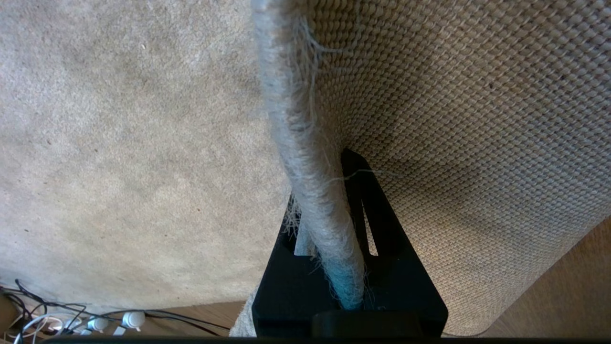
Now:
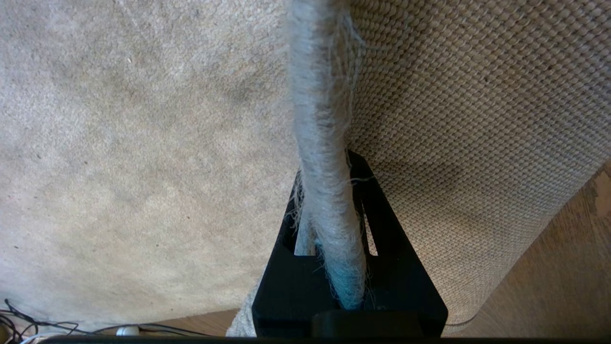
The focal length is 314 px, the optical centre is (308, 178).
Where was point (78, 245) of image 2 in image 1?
[87, 232]
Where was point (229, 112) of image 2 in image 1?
[246, 105]
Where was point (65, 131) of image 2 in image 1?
[75, 118]
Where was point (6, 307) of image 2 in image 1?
[16, 287]
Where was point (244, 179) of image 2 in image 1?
[258, 174]
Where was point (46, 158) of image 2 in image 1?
[56, 144]
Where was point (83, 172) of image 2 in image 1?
[93, 159]
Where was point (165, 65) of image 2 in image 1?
[181, 53]
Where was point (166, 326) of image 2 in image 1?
[172, 313]
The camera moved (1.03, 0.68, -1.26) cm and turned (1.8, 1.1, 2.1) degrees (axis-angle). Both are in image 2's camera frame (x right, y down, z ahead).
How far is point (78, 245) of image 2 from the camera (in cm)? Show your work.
Same point in image 1: (87, 232)
Lens distortion: small
With the camera's turn undone = (87, 232) rotated by (-1.8, -1.1, -2.1) degrees = (79, 251)
Shift in y = 251 − 245 = 6 px, too small to triangulate
Depth by eye ≈ 51.4 cm
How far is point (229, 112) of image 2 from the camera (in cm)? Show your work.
Same point in image 1: (246, 105)
Lens distortion: small
With the camera's turn undone = (246, 105) rotated by (-1.8, -1.1, -2.1) degrees = (238, 117)
Shift in x = 238 − 229 = 9 px, too small to triangulate
Depth by eye ≈ 27.9 cm
